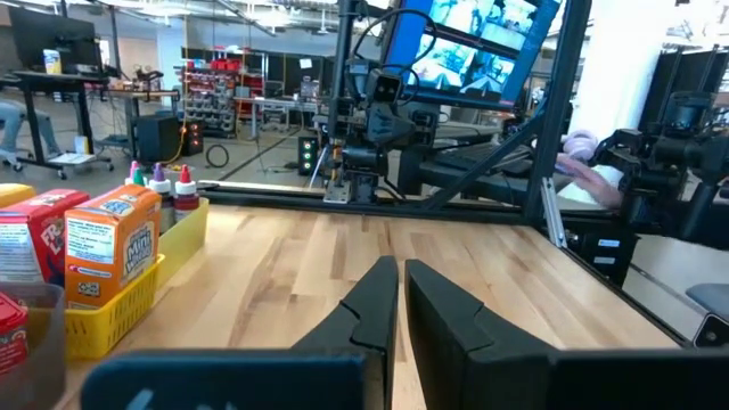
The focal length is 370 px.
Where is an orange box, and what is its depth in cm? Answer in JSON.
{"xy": [112, 223], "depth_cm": 27.0}
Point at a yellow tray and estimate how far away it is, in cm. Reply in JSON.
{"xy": [97, 328], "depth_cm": 27.2}
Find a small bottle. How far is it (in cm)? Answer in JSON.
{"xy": [186, 188], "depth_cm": 44.1}
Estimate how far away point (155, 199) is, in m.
0.324
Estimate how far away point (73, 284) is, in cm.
27.4
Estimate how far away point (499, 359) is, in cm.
5.2
